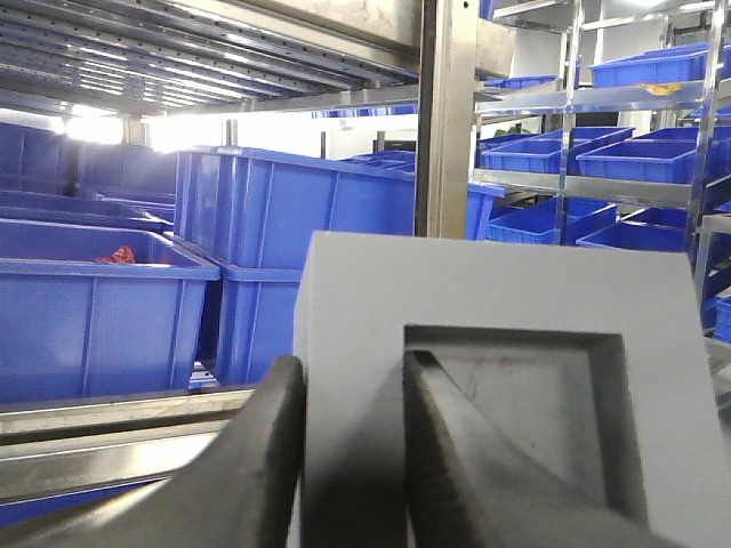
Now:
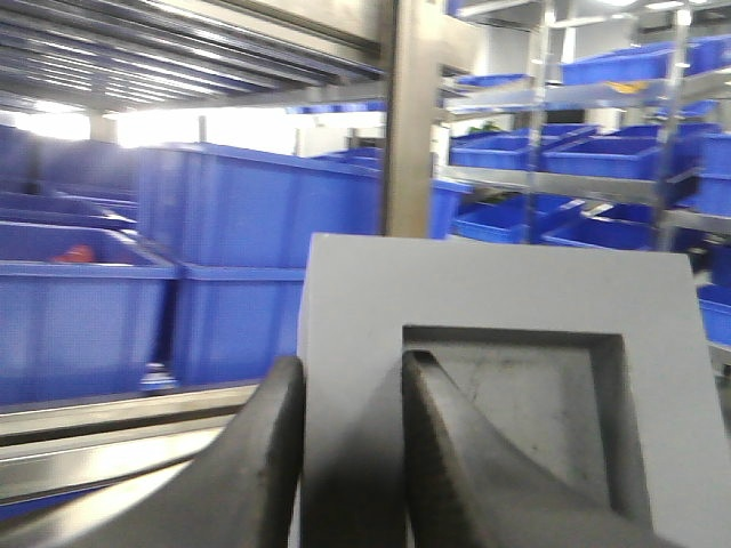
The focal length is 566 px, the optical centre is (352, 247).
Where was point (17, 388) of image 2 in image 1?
[69, 384]
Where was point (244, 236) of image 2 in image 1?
[283, 239]
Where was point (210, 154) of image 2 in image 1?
[246, 158]
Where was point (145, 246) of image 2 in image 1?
[186, 247]
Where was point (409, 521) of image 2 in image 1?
on the gripper
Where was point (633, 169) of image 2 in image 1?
[667, 172]
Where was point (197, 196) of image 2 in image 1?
[237, 200]
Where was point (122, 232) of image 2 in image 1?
[162, 234]
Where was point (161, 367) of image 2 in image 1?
[206, 366]
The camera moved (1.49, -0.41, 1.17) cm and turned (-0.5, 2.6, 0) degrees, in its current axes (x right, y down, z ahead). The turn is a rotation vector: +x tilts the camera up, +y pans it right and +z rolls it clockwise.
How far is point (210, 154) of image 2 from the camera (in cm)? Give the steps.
In image 1: (246, 158)
Lens distortion: small
With the camera's turn undone = (246, 158) rotated by (0.5, -2.6, 0) degrees = (219, 152)
Parallax in x = 219 - 210 = 9 px, too small to triangulate
Depth ≈ 71.8 cm
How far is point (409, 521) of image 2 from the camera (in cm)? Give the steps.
In image 1: it moves with the camera, so can't triangulate
Depth ≈ 11.4 cm
